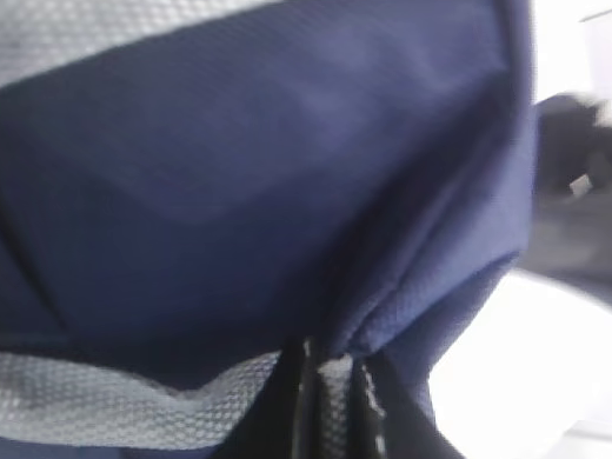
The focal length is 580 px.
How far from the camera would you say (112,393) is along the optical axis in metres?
0.12

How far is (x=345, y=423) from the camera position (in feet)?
0.33

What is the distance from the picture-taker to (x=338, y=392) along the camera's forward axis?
0.333ft

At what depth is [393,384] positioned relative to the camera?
0.318 ft

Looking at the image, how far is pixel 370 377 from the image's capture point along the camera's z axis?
0.322 ft

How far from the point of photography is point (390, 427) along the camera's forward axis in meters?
0.08

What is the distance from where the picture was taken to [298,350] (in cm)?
11.0

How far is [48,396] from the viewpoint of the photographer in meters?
0.12

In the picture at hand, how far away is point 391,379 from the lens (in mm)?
98
